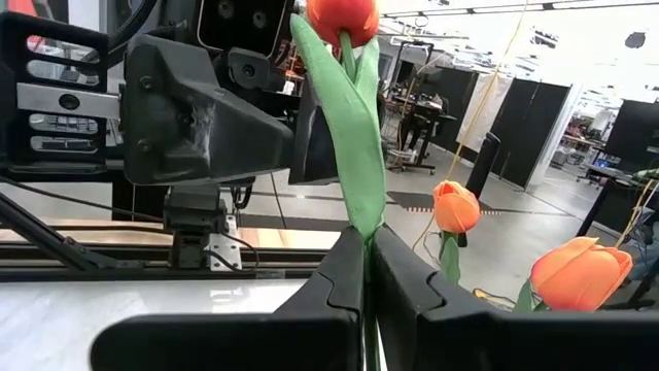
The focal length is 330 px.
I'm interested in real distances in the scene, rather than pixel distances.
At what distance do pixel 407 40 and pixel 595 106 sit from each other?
9.423 feet

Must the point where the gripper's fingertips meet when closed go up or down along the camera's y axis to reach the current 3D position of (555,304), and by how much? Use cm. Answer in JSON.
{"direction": "down", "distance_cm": 5.5}

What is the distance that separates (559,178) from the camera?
5383 millimetres

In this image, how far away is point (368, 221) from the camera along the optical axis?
0.105m

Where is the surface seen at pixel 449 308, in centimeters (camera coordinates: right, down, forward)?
(2.0, 2.1, 5.9)

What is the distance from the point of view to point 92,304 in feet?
1.476

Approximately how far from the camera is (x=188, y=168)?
14.7 cm

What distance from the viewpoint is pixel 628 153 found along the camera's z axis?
2419mm

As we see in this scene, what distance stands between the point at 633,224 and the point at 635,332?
298.2 centimetres

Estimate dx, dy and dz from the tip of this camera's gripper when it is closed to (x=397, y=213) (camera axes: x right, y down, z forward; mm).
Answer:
(647, 257, 3350)

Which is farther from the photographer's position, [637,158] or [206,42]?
[637,158]

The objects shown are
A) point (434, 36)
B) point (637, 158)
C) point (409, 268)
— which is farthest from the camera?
point (434, 36)

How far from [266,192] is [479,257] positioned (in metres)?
2.048

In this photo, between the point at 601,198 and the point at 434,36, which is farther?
the point at 434,36

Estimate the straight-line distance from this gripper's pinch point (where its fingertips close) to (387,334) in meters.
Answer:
0.033

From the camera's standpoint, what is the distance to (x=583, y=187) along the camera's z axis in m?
5.152

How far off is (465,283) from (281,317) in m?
2.747

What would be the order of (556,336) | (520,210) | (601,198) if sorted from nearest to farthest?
(556,336)
(601,198)
(520,210)

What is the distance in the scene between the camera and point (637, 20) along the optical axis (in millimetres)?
4152

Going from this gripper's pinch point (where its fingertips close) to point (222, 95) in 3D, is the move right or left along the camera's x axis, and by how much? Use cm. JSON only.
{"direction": "left", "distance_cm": 5.7}

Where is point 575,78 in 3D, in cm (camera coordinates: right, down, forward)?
(338.8, -152.7, 463.6)

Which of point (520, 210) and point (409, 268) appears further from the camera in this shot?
point (520, 210)

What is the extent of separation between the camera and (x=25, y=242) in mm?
499

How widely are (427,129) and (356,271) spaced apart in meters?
5.084

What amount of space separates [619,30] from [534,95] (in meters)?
1.174

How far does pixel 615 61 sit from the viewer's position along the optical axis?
4368 millimetres

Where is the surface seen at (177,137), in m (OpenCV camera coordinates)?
(-0.070, -0.022, 0.148)
